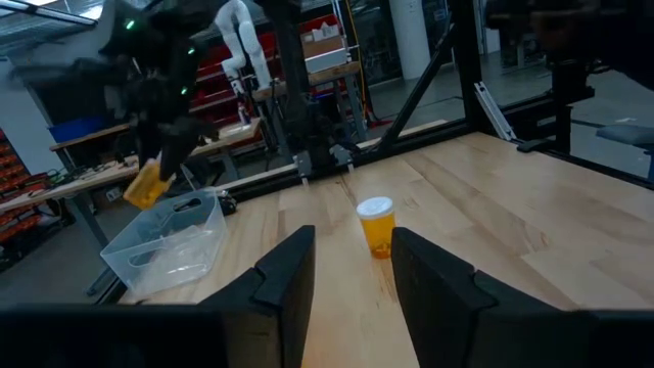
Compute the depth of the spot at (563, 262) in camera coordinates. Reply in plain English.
Somewhere near 33.3 cm.
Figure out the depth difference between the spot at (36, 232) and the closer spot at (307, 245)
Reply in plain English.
399.1 cm behind.
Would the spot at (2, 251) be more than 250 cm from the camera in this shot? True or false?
true
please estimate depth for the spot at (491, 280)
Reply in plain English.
That's 6.9 cm.
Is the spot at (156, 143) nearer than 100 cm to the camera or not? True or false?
true
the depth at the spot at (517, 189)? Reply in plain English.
I'd say 48.8 cm.
